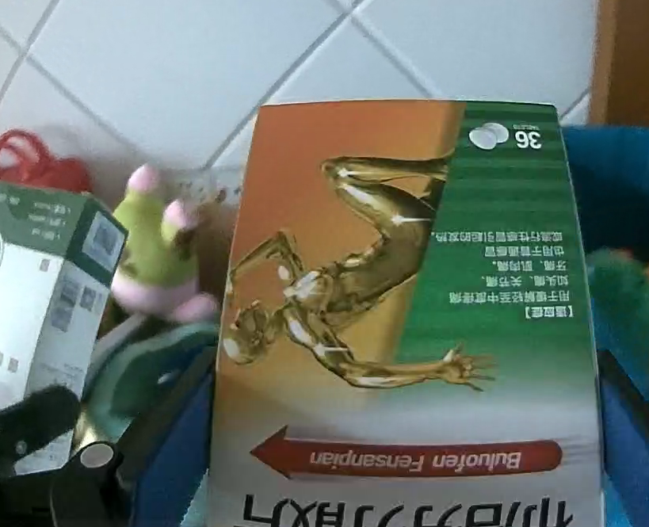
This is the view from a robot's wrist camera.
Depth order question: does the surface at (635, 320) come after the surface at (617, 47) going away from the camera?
No
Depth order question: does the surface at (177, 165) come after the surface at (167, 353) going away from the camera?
Yes
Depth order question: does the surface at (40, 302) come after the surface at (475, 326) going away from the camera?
Yes
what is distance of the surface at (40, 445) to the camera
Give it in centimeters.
14.6 cm
